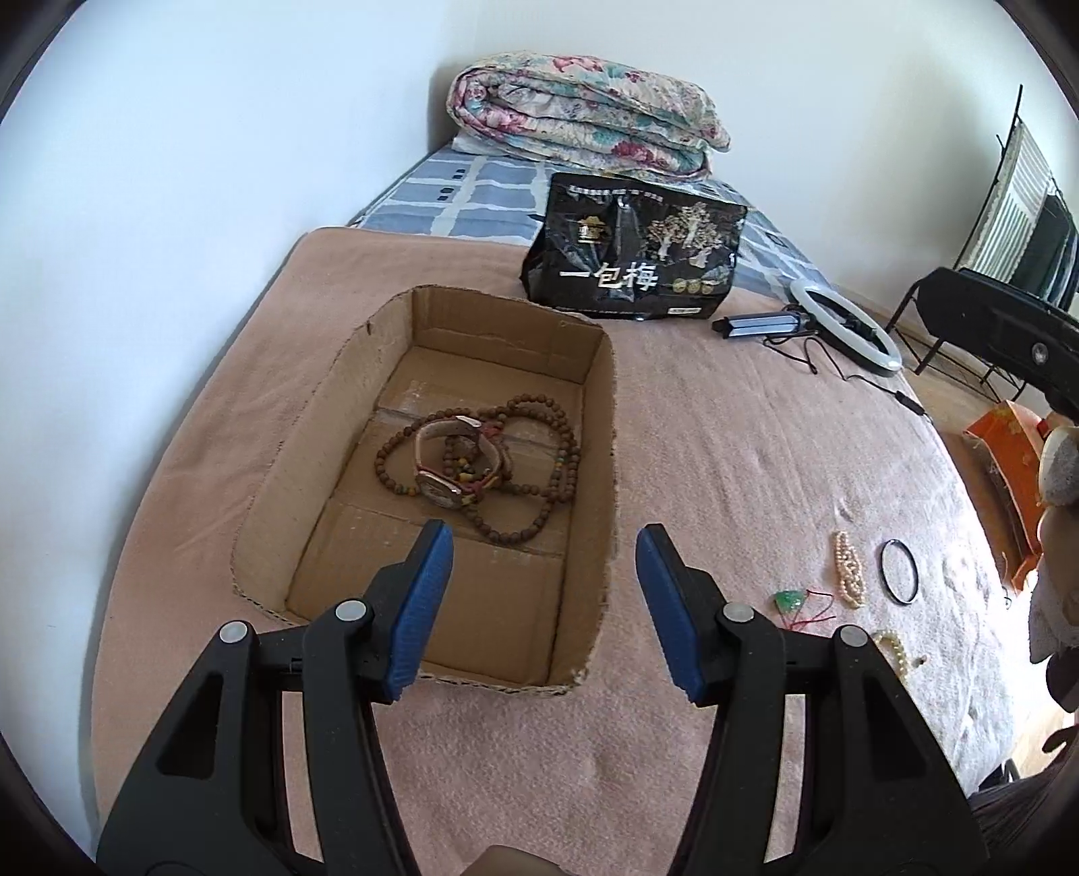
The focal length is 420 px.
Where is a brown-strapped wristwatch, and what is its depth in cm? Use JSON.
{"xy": [447, 494], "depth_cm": 24.2}
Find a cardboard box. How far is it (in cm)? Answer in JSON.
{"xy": [522, 610], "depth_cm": 21.8}
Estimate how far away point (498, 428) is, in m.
0.292
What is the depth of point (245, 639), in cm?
6.0
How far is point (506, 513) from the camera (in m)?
0.259
